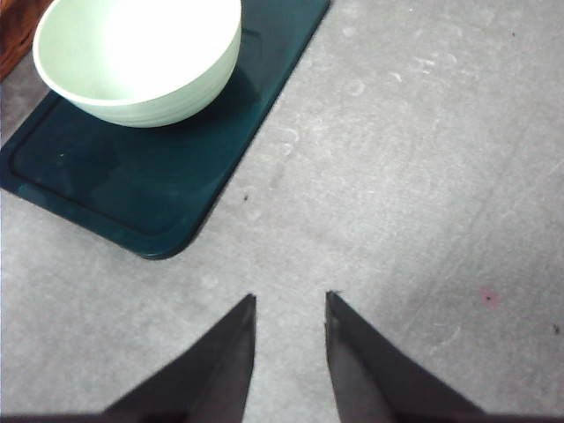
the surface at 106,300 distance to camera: 244 mm
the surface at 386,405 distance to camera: 69 mm
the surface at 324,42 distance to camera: 314 mm
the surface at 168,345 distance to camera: 231 mm
